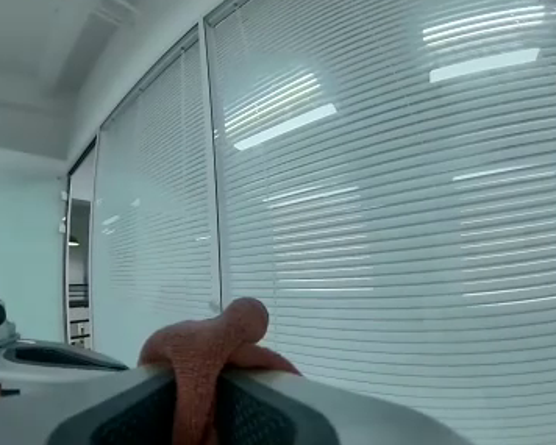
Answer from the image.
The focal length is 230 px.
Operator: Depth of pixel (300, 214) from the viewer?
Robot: around 61 cm
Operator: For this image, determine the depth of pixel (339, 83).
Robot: around 60 cm
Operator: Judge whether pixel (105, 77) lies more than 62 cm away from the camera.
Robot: yes
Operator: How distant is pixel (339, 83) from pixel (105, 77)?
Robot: around 177 cm
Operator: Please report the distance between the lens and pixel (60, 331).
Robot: around 140 cm
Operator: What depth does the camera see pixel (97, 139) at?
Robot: around 127 cm
